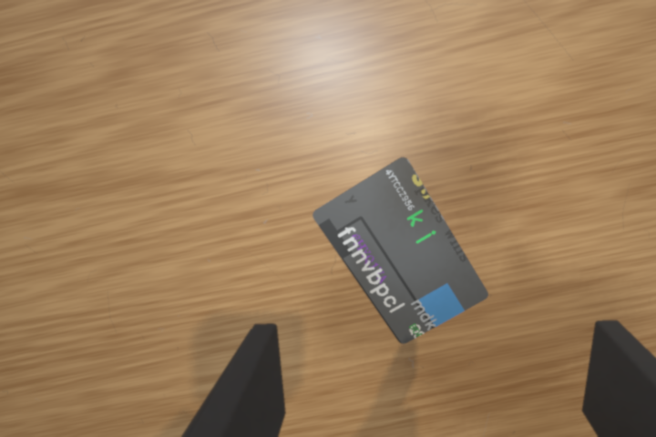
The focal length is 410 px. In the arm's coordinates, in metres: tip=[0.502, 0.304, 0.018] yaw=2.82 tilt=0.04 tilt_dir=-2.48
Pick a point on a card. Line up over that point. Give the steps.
Card: pixel (401, 251)
Going straight down, the gripper lands at: (402, 225)
Error right in the picture ≈ -0.001 m
Error up in the picture ≈ -0.014 m
Picture right, in the arm's axes = (cos(yaw), sin(yaw)) = (cos(2.82), sin(2.82)) = (-0.949, 0.316)
Picture up, in the arm's axes = (-sin(yaw), cos(yaw)) = (-0.316, -0.949)
Move = error right × picture right + error up × picture up = -0.001 × (-0.949, 0.316) + (-0.014) × (-0.316, -0.949) = (0.005, 0.013) m
Target = tip + move = (0.502, 0.304) + (0.005, 0.013) = (0.507, 0.317) m
Length of the move = √(0.005² + 0.013²) = 0.014 m
Lined up before the move (within 0.02 m)? 0.014 < 0.02, so yes
